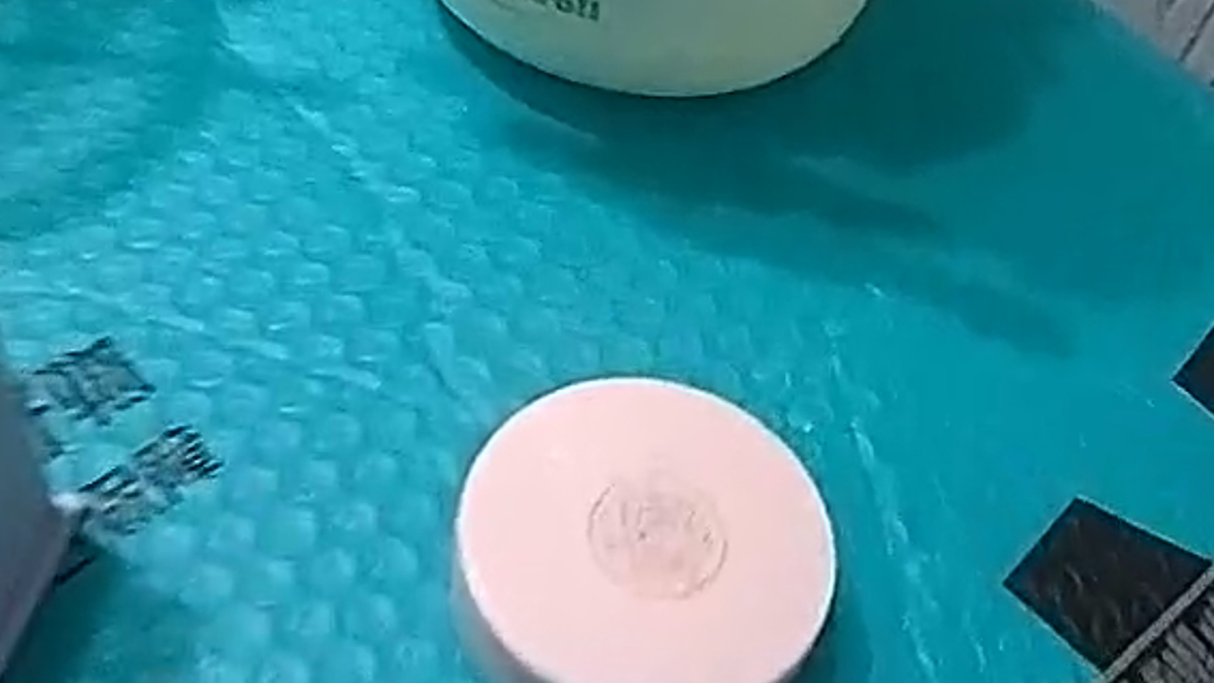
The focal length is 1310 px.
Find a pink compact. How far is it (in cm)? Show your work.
Location: (636, 542)
Edges: (454, 567), (833, 567)
Size in pixels = 833 - 454 = 379 px
Real size ~ 4.9 cm
Depth = focal length * real size / size in pixels = 1310 * 4.9 / 379 = 16.9 cm
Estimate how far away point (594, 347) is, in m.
0.212
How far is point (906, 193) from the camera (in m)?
0.243
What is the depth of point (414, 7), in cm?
26.0
